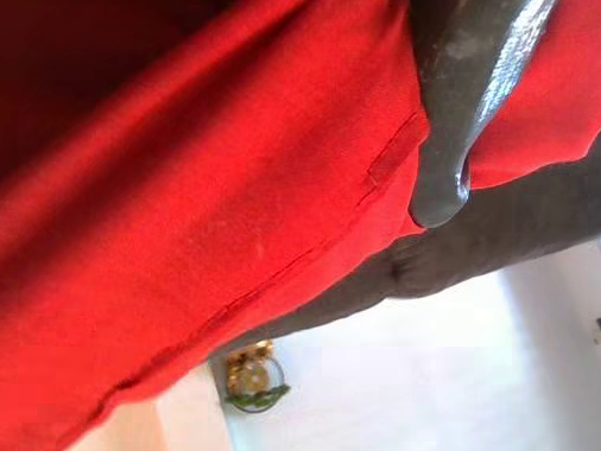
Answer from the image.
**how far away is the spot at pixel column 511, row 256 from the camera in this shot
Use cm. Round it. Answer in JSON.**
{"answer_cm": 76}

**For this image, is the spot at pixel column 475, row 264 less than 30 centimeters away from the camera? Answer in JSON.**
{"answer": false}

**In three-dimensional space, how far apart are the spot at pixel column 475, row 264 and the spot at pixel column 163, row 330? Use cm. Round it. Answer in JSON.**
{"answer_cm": 75}

